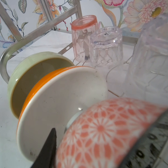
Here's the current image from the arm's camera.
the pink cup @ (83, 37) → the surface at (101, 57) length (mm)	64
Euclidean the surface at (21, 42)–the surface at (115, 50) (mm)	177
the pink cup @ (83, 37) vs the surface at (21, 42) closest	surface at (21, 42)
range to the surface at (1, 64) (mm)	156
camera range to the surface at (115, 50) (mm)	164
the surface at (156, 16) depth from viewpoint (mm)	294
estimated depth of the surface at (101, 57) (mm)	176
camera-to-surface at (89, 74) distance (mm)	104
